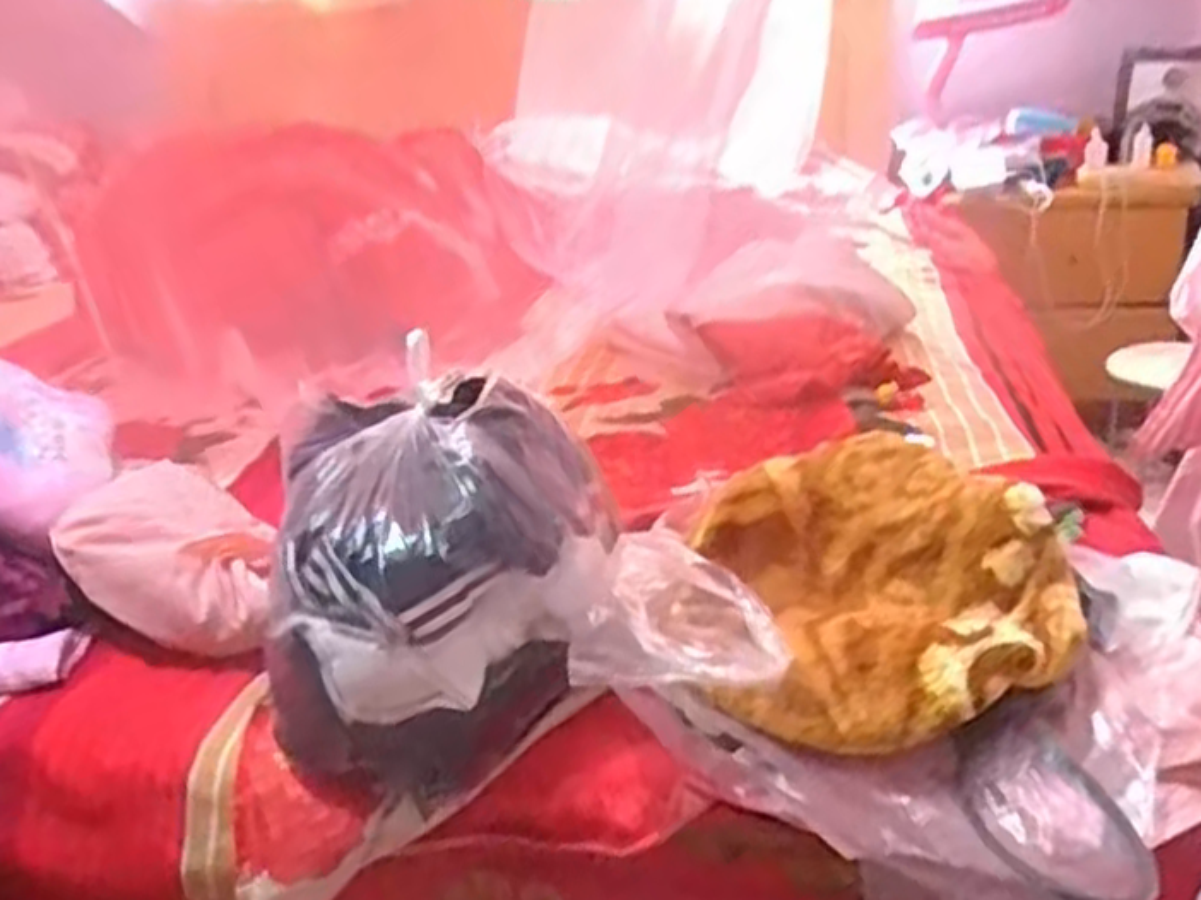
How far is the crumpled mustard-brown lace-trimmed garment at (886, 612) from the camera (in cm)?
75.7
